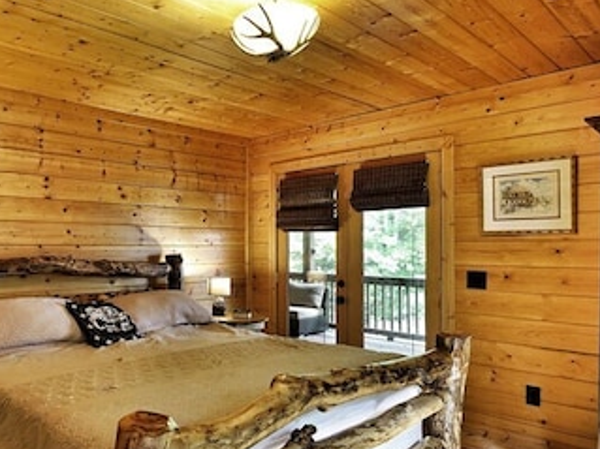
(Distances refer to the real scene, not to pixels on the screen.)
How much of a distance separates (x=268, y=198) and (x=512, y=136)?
206cm

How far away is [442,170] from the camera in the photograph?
405 centimetres

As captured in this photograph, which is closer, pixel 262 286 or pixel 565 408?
pixel 565 408

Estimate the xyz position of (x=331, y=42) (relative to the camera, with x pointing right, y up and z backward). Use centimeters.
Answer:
(14, 96, -288)

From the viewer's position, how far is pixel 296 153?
4.83 metres

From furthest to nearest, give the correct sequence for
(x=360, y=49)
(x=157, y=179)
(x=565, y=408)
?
(x=157, y=179), (x=565, y=408), (x=360, y=49)

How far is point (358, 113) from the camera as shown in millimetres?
4417

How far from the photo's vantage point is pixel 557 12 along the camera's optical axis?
2.79 m

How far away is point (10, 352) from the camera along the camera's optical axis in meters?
2.51

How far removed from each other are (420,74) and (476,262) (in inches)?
52.7

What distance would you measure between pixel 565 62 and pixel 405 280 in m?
1.73

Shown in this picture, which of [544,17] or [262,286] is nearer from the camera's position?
[544,17]

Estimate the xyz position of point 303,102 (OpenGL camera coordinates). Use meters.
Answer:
(-0.01, 0.90, -4.00)

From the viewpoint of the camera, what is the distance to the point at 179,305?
365 centimetres

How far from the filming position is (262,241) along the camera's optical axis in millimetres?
5032

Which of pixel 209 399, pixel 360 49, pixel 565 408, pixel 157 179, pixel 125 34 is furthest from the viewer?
pixel 157 179

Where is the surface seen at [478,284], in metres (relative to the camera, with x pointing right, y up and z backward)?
(1.16, -0.42, -3.92)

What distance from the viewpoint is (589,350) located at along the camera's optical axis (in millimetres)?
3527

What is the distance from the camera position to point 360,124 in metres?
4.45

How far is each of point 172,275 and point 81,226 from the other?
87 cm

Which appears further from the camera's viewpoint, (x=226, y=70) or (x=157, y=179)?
(x=157, y=179)

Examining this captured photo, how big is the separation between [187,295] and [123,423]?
251 centimetres

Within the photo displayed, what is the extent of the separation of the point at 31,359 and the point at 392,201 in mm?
2818
